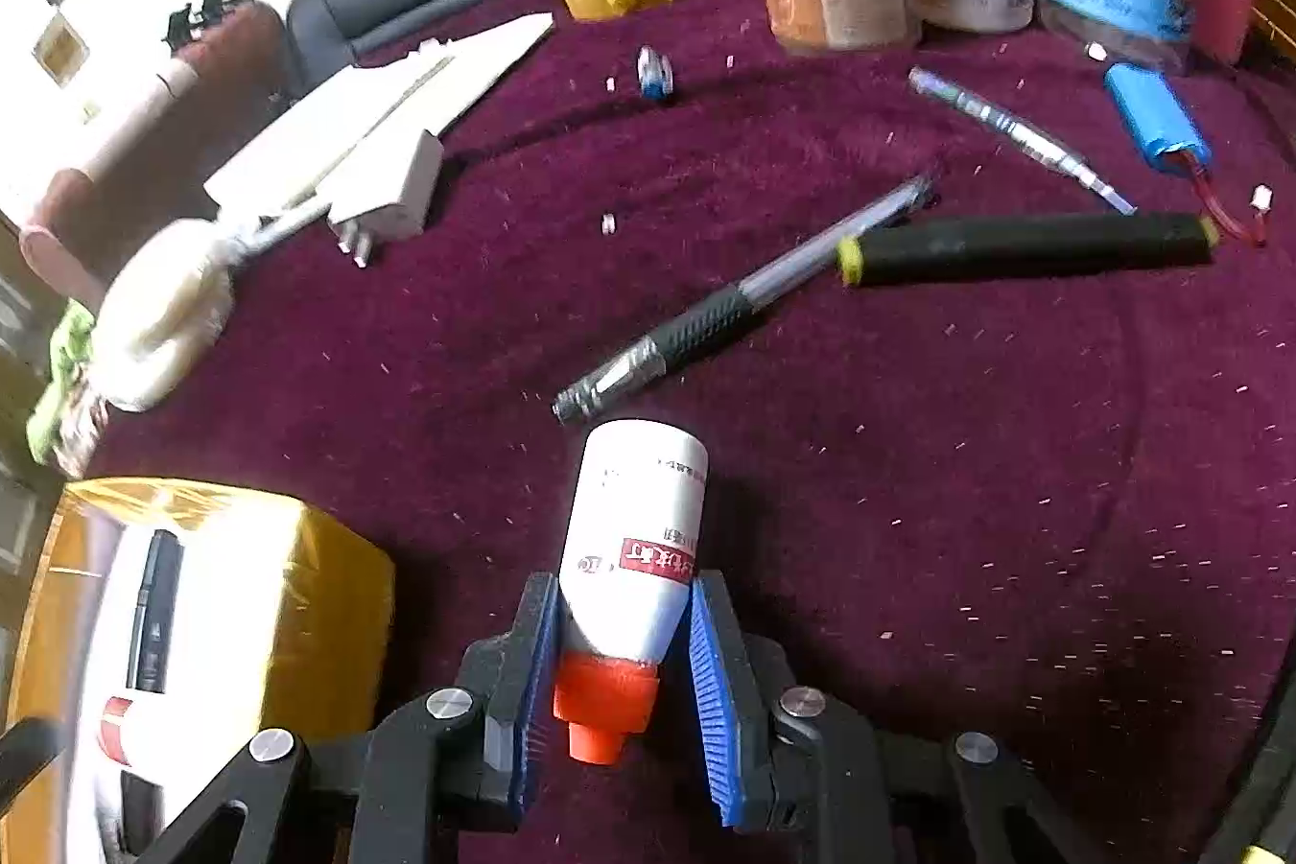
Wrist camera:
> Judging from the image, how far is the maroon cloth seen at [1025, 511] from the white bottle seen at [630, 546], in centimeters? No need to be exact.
approx. 10 cm
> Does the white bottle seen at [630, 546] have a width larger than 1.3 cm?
yes
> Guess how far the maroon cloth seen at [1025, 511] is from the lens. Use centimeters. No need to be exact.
approx. 12 cm
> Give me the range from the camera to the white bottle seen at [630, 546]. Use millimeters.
approx. 105 mm
